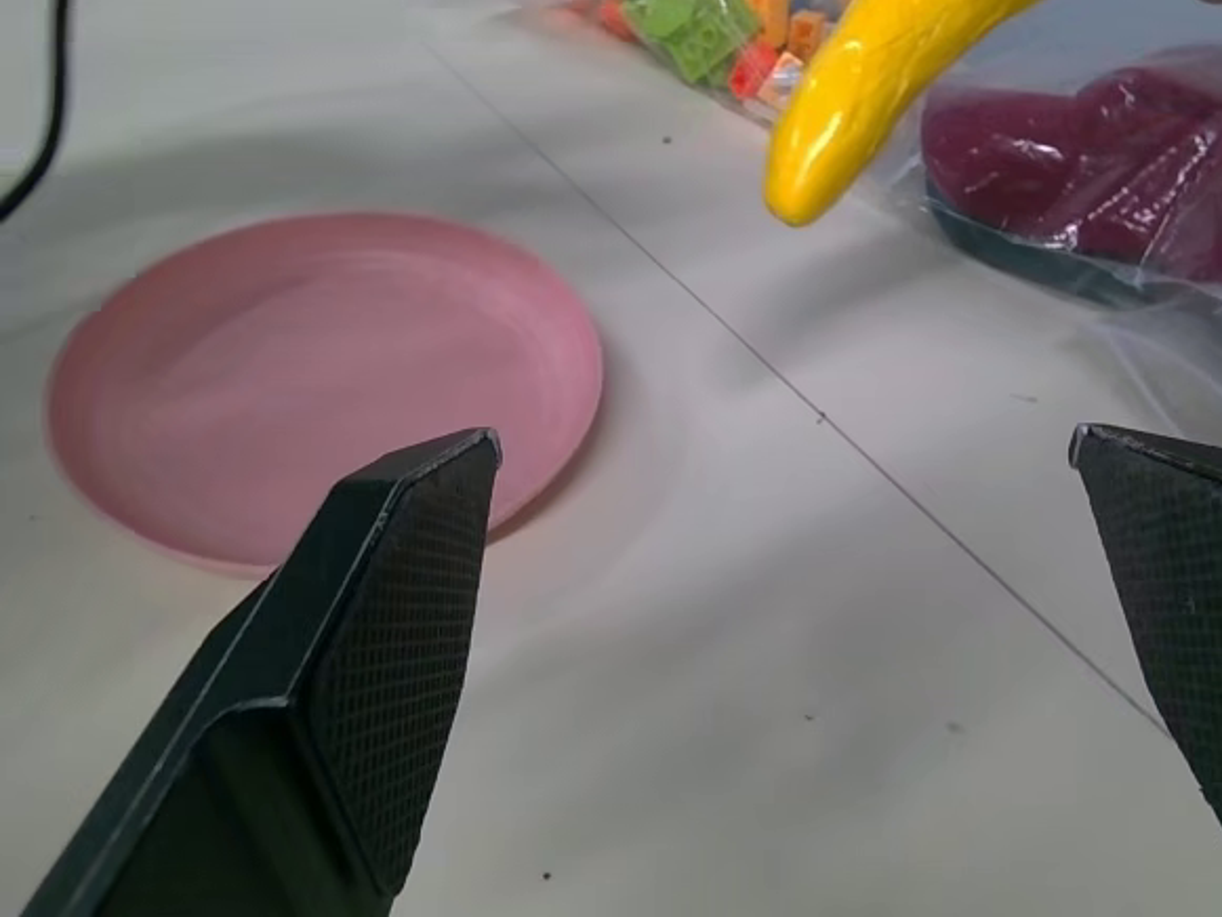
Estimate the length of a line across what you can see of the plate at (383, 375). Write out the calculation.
Physical span ≈ 19.4 cm
Edges: (49, 441), (596, 333)
Span in pixels = √((596 − 49)² + (441 − 333)²) = 558 px
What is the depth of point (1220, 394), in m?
0.378
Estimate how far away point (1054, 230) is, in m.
0.445
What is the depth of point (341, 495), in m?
0.077
